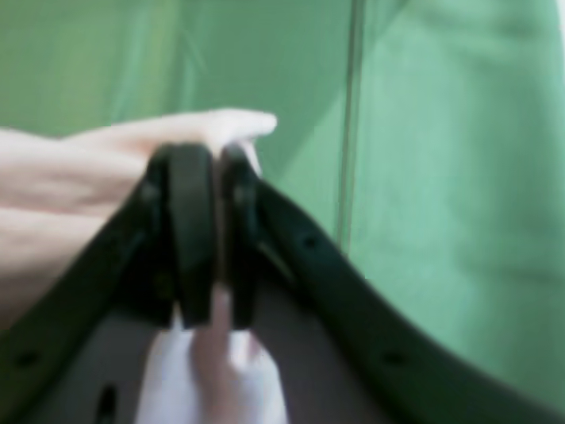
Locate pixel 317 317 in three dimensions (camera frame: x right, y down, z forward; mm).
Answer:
(5, 16, 68)

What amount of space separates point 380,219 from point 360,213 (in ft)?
0.044

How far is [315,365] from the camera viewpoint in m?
0.072

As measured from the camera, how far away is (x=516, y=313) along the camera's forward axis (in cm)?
30.4

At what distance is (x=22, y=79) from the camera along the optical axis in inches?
9.14

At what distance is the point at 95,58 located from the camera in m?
0.251

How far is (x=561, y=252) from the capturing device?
0.330 meters

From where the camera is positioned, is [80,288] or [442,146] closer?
[80,288]

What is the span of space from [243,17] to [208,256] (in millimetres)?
246

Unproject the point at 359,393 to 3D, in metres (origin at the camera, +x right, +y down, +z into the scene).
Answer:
(0.010, 0.024, 0.059)

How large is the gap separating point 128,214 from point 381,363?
2.21 inches

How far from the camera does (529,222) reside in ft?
1.070

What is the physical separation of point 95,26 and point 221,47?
0.081m

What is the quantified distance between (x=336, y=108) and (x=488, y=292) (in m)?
0.152

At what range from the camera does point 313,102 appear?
29.2cm

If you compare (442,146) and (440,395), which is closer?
(440,395)

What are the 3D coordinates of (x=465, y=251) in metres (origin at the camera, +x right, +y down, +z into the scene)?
(0.115, 0.025, 0.302)

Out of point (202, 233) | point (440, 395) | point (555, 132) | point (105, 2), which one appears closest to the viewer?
point (440, 395)

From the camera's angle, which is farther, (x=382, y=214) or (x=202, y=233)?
(x=382, y=214)

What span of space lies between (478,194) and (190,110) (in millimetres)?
201

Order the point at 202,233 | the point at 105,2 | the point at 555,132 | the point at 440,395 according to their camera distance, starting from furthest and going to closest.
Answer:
the point at 555,132 → the point at 105,2 → the point at 202,233 → the point at 440,395

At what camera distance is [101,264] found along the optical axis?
0.244ft

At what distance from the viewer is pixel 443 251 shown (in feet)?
0.970
